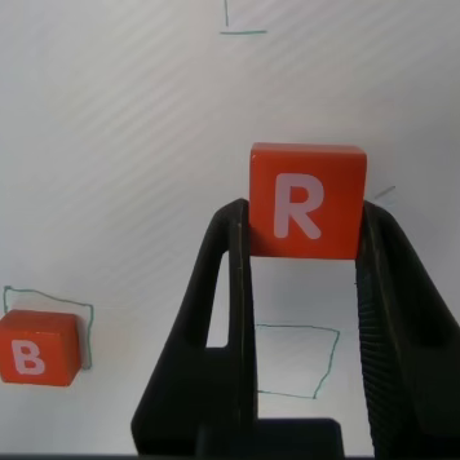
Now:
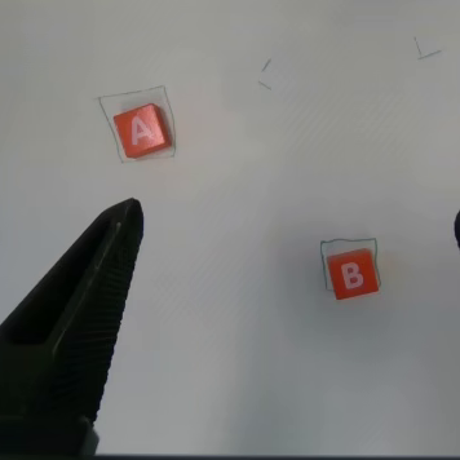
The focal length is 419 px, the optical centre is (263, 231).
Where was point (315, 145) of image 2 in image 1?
[9, 132]
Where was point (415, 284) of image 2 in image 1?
[141, 380]
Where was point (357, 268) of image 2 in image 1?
[36, 350]
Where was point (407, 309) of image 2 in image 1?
[124, 406]
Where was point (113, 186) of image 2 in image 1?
out of view
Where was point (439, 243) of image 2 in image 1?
hidden
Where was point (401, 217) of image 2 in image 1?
[137, 287]
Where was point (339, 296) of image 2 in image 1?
[5, 378]
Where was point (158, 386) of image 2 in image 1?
out of view
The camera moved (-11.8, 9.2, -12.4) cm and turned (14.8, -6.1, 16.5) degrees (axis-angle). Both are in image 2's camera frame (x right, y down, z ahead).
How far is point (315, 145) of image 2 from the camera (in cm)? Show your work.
In image 1: (9, 132)
Lens distortion: small
Without the rotation = (9, 132) rotated by (-14.8, 6.1, -16.5) degrees = (66, 308)
Shift in x = 66 - 315 = -249 px
Pixels from centre = 66 - 263 = -197 px
Depth = (focal length * move right - pixels from centre * move ahead) / shift = (419 * (-11.8) - (-197) * (-12.4)) / (-249) = (-4944.2 - 2442.8) / (-249) = -7387 / (-249) = 29.7 cm
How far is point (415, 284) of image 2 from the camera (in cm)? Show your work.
In image 1: (141, 380)
Lens distortion: small
Without the rotation = (141, 380) rotated by (-14.8, 6.1, -16.5) degrees = (243, 539)
Shift in y = 539 - 284 = 255 px
Pixels from centre = 539 - 231 = 308 px
Depth = (focal length * move down - pixels from centre * move ahead) / shift = (419 * 9.2 - 308 * (-12.4)) / 255 = (3854.8 - (-3819.2)) / 255 = 7674 / 255 = 30.1 cm
